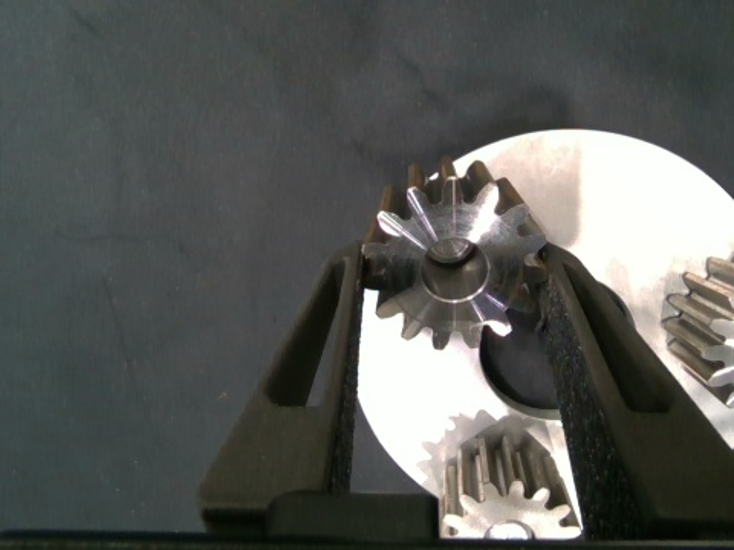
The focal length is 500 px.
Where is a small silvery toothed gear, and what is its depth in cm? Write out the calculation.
Pixel: (505, 497)
Opposite edges: (444, 484), (563, 484)
Size in the image = 563 - 444 = 119 px
Physical size: about 3.8 cm
Depth = focal length * physical size / size in the image = 500 * 3.8 / 119 = 16.0 cm
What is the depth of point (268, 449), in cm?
7.0
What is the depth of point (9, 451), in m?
0.189
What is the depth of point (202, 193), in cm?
16.1
